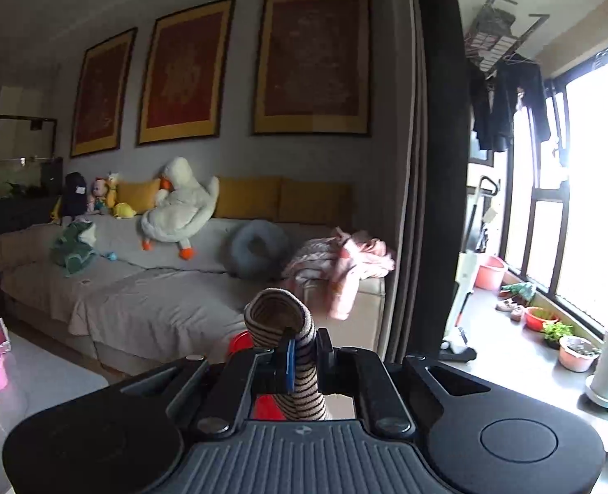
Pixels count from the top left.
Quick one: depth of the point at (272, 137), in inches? ~66.8 inches
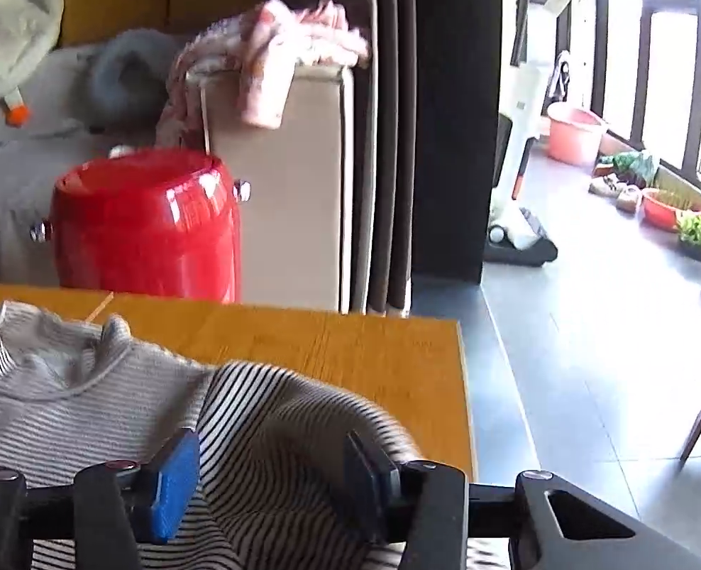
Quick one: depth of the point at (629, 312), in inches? ~59.9 inches
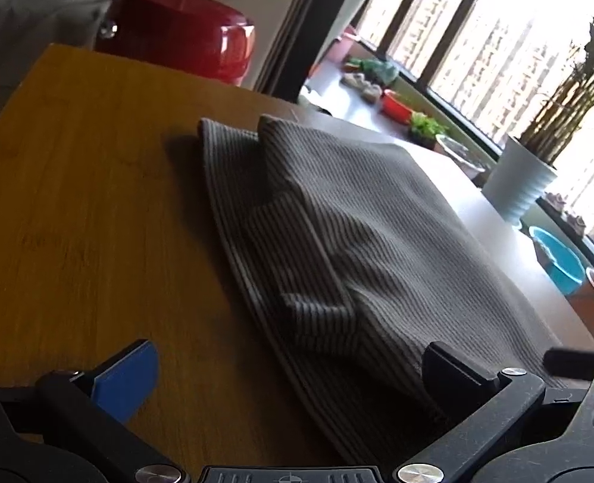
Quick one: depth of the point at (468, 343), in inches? ~8.4 inches
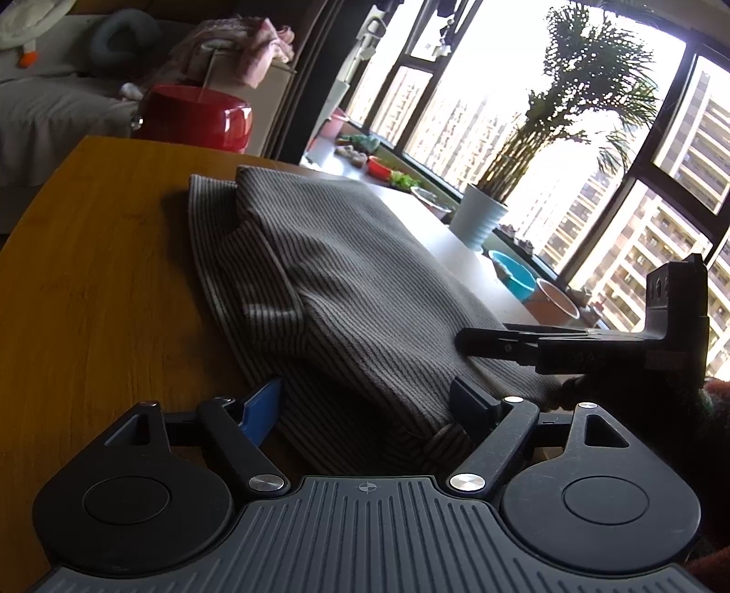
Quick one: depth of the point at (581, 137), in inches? ~62.1 inches
